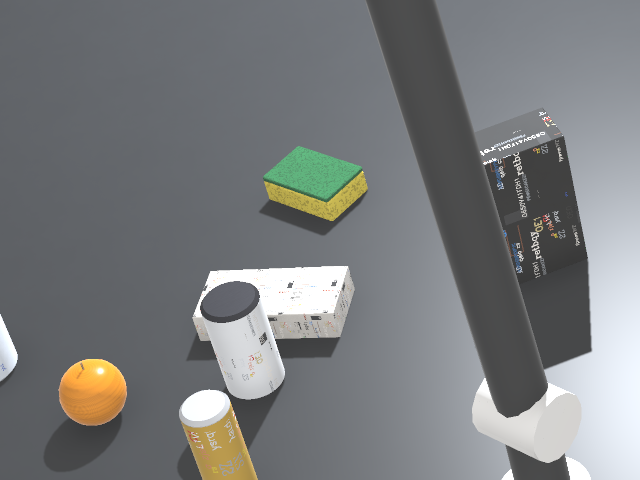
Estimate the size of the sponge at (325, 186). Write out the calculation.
Real size ≈ 11.5 cm
Opposite edges: (272, 169), (358, 197)
Size in the image = √((358 − 272)² + (197 − 169)²) = 90 px
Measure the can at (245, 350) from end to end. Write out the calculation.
Real size ≈ 13.3 cm
Opposite edges: (223, 283), (261, 397)
Size in the image = √((261 − 223)² + (397 − 283)²) = 120 px
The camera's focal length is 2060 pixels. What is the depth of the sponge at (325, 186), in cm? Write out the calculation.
Distance = focal length × real size ÷ size in the image = 2060 × 11.5 ÷ 90 = 263.2 cm
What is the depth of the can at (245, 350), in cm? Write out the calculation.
Distance = focal length × real size ÷ size in the image = 2060 × 13.3 ÷ 120 = 228.3 cm
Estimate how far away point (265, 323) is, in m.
2.21
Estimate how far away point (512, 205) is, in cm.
223.4
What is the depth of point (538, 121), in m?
2.23
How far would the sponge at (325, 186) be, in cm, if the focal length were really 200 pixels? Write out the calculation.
Distance = focal length × real size ÷ size in the image = 200 × 11.5 ÷ 90 = 25.6 cm
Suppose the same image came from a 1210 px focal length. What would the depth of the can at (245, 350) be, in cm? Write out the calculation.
Distance = focal length × real size ÷ size in the image = 1210 × 13.3 ÷ 120 = 134.1 cm
